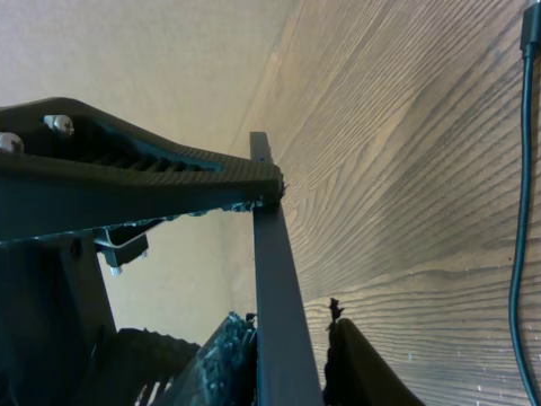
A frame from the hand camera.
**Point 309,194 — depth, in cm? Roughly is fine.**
Around 46 cm

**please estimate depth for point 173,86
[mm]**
Around 630 mm

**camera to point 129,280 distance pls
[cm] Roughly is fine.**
Around 86 cm

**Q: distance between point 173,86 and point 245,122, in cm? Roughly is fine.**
Around 16 cm

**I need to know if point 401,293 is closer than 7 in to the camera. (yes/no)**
No

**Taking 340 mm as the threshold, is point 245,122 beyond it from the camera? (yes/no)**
Yes

